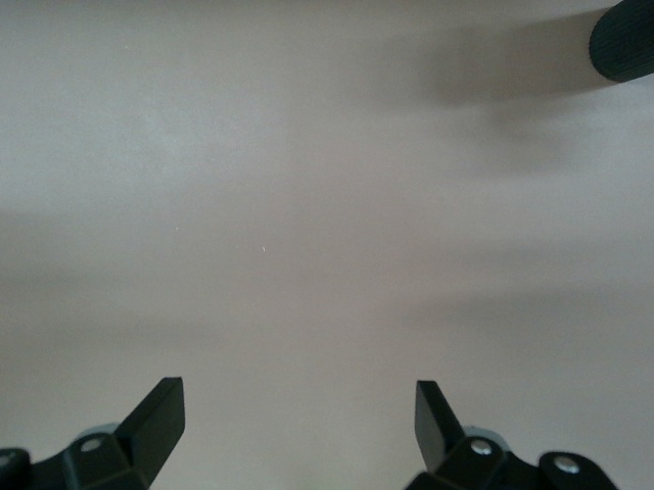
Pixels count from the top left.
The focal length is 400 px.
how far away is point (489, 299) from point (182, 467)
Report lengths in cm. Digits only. 56.6
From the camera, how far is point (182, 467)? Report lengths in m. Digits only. 0.653
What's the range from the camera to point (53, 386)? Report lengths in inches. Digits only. 25.0
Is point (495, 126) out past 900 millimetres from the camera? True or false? false
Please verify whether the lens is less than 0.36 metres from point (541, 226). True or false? false
